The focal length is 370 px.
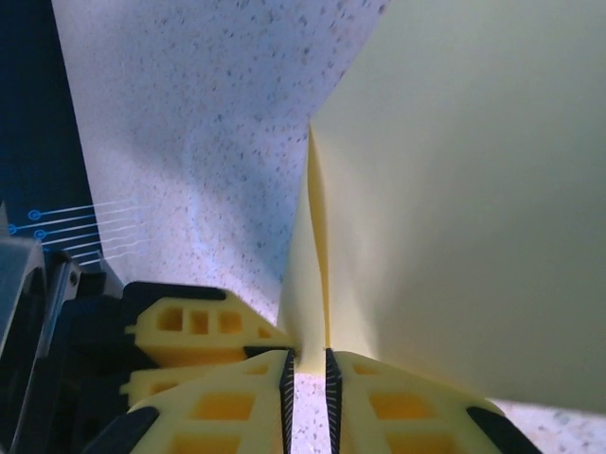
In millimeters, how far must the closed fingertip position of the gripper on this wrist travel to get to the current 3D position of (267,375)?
21

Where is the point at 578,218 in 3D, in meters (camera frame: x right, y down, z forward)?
(0.062, -0.003, 0.083)

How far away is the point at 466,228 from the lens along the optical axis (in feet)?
0.344

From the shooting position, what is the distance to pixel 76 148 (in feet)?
2.137

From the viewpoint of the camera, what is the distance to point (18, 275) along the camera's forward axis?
9.3 centimetres

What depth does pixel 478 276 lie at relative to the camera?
0.105 metres

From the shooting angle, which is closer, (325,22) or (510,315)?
(510,315)

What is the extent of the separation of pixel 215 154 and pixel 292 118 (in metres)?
0.082

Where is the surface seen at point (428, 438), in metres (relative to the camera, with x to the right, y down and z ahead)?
(0.019, 0.032, 0.057)

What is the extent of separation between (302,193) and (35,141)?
25.82 inches

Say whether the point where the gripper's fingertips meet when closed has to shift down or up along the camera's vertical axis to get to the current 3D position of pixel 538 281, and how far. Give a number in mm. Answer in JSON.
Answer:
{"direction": "up", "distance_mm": 22}

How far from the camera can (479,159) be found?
9.8cm

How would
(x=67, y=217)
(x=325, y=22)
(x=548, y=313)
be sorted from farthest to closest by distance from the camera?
(x=67, y=217) → (x=325, y=22) → (x=548, y=313)

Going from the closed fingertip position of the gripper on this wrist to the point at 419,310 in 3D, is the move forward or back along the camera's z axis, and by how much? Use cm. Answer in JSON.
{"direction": "forward", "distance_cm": 2.9}

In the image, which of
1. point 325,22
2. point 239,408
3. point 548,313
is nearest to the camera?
point 239,408

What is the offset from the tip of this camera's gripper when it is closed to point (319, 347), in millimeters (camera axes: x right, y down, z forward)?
(5, 15, 63)

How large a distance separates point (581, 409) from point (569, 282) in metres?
0.033

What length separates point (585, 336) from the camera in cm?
8.7

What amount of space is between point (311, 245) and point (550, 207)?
94 mm

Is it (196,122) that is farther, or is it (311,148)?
(196,122)

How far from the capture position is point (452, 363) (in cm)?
11.5

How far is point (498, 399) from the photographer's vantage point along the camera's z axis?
10.7cm

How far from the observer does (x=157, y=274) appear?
0.397m

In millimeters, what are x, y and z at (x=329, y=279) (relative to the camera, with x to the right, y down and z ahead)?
(11, 21, 159)

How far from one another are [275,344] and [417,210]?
0.076 m

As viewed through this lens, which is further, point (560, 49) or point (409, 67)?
point (409, 67)

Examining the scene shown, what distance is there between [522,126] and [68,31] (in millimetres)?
612
